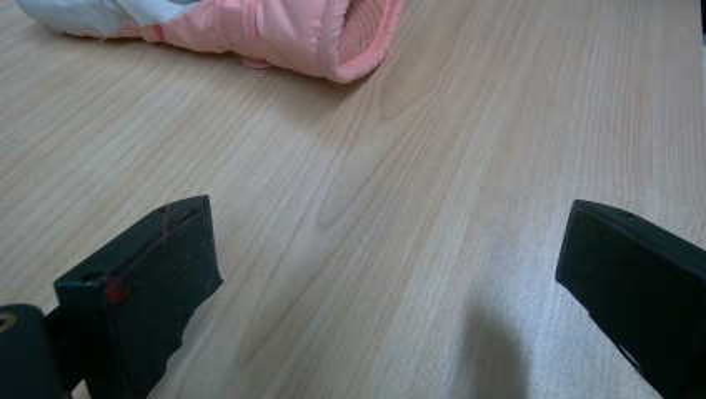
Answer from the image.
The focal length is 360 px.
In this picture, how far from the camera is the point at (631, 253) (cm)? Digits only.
6.8

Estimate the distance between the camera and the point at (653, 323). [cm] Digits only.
6.5

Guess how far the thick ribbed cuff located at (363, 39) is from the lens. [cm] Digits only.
16.4

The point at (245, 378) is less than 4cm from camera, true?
nope

